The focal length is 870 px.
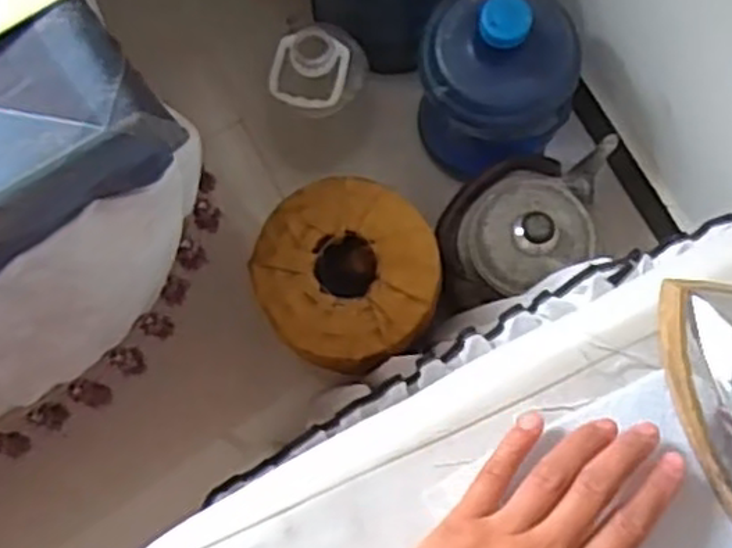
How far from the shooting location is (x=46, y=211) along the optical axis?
0.555 metres

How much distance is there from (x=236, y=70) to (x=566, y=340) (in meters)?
1.139

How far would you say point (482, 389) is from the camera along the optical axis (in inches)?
17.76

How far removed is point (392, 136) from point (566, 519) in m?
0.977

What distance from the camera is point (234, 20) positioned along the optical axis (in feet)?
4.746

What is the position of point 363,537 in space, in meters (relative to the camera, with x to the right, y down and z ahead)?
(-0.001, 0.130, 0.429)

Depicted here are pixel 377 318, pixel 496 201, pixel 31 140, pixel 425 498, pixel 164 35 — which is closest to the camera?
pixel 425 498

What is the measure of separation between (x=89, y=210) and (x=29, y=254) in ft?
0.178

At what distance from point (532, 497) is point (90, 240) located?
0.371 m

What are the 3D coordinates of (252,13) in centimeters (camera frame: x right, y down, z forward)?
(-19.0, -43.5, 144.4)

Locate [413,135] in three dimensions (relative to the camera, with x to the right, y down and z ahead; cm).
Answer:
(7.1, -21.0, 131.4)

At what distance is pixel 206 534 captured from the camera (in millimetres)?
441

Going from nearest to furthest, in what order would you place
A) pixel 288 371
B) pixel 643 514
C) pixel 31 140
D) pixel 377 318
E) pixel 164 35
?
pixel 643 514 → pixel 31 140 → pixel 377 318 → pixel 164 35 → pixel 288 371

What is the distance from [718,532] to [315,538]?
19.5 cm

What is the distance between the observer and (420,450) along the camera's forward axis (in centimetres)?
44.0

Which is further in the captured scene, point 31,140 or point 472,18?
point 472,18

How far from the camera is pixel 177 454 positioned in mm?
1833

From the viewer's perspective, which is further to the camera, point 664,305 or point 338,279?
point 338,279

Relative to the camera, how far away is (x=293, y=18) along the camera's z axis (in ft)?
4.704

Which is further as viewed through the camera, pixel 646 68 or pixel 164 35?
pixel 164 35

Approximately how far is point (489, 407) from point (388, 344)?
568 millimetres

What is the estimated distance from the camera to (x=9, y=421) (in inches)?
33.91

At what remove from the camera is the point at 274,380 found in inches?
73.79
